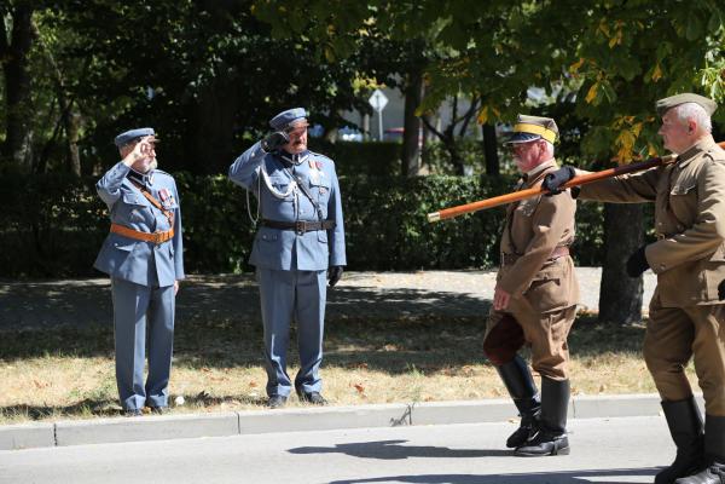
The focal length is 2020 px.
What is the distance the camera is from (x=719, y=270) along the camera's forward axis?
989 centimetres

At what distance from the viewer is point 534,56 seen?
58.1 feet

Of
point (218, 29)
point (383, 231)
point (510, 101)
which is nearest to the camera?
point (510, 101)

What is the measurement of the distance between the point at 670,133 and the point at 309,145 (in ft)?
60.8

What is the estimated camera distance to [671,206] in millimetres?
10169

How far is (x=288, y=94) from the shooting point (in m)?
28.2

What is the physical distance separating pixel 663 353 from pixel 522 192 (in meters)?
1.16

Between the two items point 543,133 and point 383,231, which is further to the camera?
point 383,231

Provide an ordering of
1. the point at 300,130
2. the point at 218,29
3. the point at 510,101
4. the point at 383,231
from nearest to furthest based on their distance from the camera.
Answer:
the point at 300,130 → the point at 510,101 → the point at 218,29 → the point at 383,231

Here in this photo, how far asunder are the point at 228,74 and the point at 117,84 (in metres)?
3.59

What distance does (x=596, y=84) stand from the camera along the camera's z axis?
1656 centimetres

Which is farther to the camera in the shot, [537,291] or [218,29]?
[218,29]

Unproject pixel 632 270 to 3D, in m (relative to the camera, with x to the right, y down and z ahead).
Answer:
(1.37, 0.14, 10.26)

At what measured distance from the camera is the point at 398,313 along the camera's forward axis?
22.7 meters

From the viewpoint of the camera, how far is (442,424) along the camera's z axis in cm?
1378

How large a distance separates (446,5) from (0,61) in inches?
631

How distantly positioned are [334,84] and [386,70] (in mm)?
759

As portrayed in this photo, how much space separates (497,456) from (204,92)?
1432 centimetres

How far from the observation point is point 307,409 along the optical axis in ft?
44.3

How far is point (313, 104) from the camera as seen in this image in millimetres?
28150

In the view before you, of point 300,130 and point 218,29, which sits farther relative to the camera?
point 218,29

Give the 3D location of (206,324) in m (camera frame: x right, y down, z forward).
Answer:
(-1.63, 0.86, 21.03)

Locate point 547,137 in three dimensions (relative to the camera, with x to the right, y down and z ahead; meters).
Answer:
(1.06, -0.60, 11.52)
